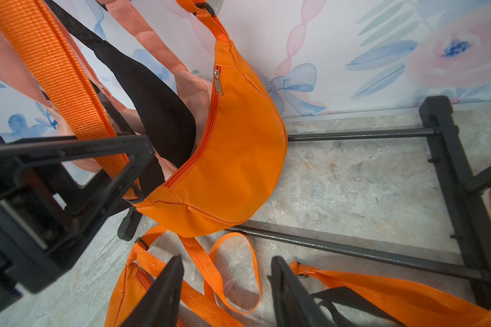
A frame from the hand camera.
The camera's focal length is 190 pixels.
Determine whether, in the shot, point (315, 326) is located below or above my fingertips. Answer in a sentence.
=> In the shot, point (315, 326) is below the fingertips.
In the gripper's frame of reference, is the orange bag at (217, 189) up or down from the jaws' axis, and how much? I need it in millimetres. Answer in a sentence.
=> For the arm to point straight at the orange bag at (217, 189), its up/down shift in the gripper's frame is 81 millimetres down.
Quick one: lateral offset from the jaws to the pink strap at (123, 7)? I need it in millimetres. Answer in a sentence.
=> Measured left/right from the fingertips, the pink strap at (123, 7) sits 124 millimetres to the left.
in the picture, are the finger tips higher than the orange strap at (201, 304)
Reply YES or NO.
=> YES.
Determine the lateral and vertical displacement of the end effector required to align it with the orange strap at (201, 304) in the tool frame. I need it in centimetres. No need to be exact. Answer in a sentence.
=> To center the orange strap at (201, 304) on the tool axis, the gripper moves 4 centimetres to the left and 22 centimetres down.
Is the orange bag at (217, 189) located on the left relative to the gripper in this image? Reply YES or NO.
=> YES
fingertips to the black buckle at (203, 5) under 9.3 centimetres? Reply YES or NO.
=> NO
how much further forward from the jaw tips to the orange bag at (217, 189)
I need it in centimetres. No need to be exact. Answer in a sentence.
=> In the gripper's forward direction, the gap from the tips to the orange bag at (217, 189) measures 18 centimetres.
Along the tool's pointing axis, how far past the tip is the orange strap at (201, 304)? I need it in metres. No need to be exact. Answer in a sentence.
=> The fingertips would draw level with the orange strap at (201, 304) after a forward move of 0.10 metres.
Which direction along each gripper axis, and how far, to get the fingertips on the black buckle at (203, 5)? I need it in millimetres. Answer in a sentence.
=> The TCP reaches the black buckle at (203, 5) after a tool-frame translation of 30 millimetres to the left, 136 millimetres up and 182 millimetres forward.
